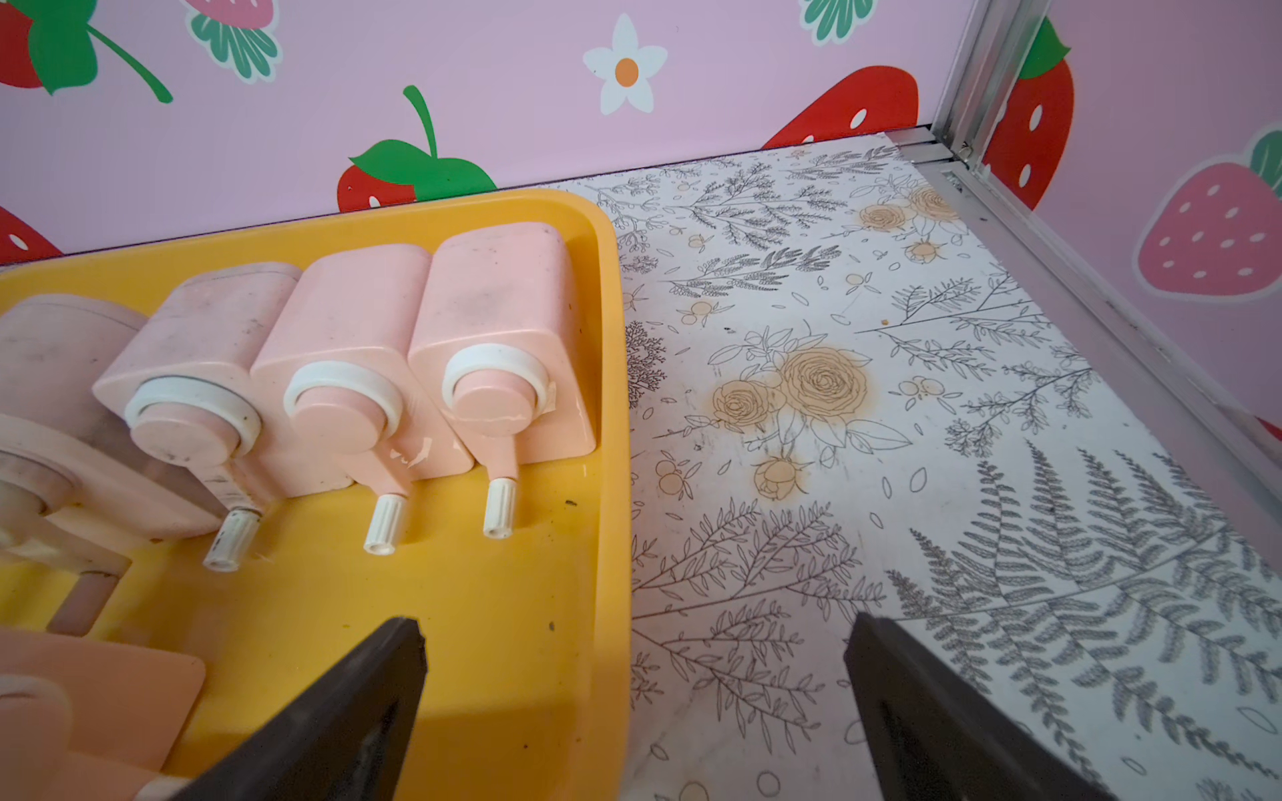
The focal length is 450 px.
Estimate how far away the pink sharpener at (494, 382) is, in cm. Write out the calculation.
Actual span ~ 5.0 cm
Opposite edges: (429, 391), (574, 372)
Span in the image = sqrt((574 - 429)**2 + (391 - 372)**2) = 146 px
Depth = focal length * actual span / span in the image = 450 * 5.0 / 146 = 15.4 cm
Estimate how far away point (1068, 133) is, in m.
0.30
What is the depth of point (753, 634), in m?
0.16
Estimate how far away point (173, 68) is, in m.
0.34
